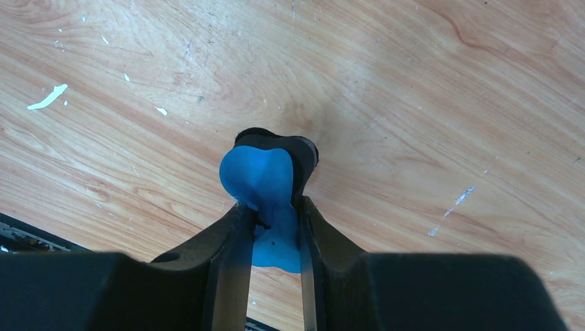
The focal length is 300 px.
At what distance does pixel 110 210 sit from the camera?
0.690ft

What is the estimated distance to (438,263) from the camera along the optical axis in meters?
0.035

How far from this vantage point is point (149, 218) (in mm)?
211

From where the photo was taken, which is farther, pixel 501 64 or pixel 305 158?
pixel 501 64

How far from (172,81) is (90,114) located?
0.059 meters

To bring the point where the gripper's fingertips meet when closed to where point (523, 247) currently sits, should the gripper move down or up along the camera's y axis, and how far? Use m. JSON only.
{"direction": "down", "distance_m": 0.036}

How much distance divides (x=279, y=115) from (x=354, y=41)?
5.6 cm

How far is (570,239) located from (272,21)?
9.07 inches

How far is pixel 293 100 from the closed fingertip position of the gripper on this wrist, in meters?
0.058

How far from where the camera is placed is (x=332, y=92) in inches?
6.41

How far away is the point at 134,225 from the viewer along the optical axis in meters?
0.215

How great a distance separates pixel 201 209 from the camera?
20.3cm

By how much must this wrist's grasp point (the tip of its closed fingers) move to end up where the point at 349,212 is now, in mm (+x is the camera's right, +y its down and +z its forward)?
(45, 13, 46)

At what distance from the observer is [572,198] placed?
0.178 meters

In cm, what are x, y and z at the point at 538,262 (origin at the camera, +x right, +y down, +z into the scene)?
(17.0, 6.7, 20.0)

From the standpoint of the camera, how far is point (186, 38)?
6.16 inches

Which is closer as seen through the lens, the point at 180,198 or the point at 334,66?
the point at 334,66

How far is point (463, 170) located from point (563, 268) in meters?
0.110

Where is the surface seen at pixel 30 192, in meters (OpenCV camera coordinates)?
(-0.185, 0.021, 0.209)

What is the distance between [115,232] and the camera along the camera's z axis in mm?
219

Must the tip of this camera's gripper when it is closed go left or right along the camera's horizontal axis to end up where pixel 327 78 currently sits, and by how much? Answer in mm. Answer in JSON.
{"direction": "right", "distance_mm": 26}

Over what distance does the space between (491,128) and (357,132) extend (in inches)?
2.91

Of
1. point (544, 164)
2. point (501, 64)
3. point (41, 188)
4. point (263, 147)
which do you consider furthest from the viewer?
point (41, 188)

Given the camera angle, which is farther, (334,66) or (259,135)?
(334,66)

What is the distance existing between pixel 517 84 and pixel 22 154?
0.303 meters

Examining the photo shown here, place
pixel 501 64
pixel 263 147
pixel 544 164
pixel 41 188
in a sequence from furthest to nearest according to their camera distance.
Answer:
1. pixel 41 188
2. pixel 544 164
3. pixel 501 64
4. pixel 263 147

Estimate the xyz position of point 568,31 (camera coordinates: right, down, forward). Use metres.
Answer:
(0.134, -0.064, 0.141)
